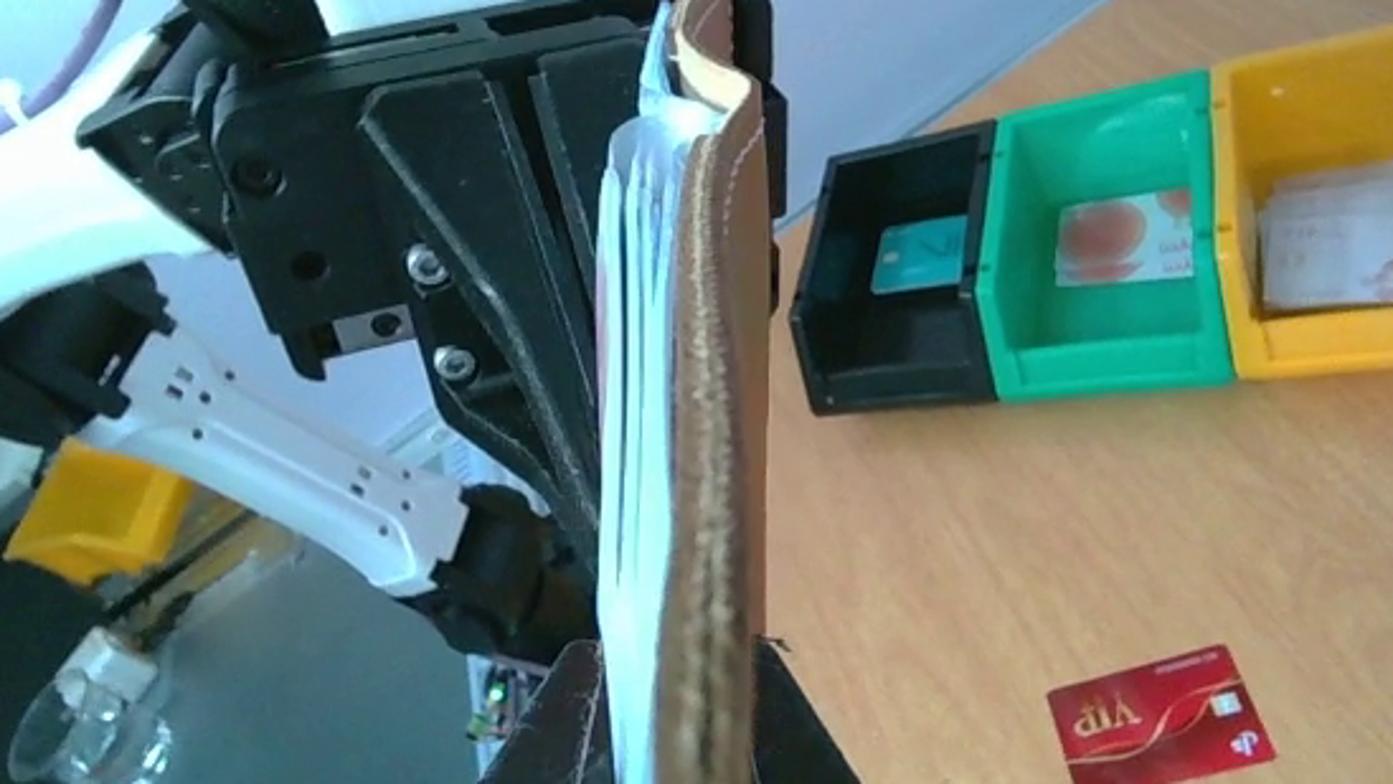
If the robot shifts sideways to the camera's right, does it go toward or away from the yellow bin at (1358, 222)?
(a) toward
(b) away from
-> a
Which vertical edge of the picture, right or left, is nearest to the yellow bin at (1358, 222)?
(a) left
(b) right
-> b
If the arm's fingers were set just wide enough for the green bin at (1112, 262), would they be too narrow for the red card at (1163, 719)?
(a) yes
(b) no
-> b
